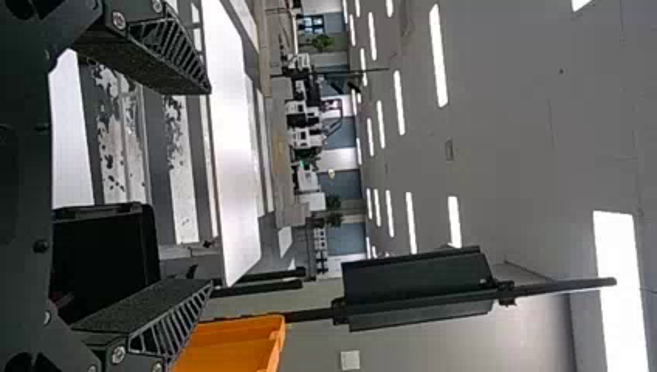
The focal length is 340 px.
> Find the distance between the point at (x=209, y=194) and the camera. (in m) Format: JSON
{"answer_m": 3.18}
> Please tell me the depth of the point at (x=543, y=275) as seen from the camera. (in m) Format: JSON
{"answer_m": 2.54}
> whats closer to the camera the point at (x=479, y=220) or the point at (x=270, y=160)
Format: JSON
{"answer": "point at (x=479, y=220)"}
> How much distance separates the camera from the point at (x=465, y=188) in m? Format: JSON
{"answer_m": 3.84}
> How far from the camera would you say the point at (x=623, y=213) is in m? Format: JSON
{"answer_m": 1.77}
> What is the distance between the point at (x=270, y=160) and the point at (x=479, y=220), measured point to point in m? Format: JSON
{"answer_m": 4.20}
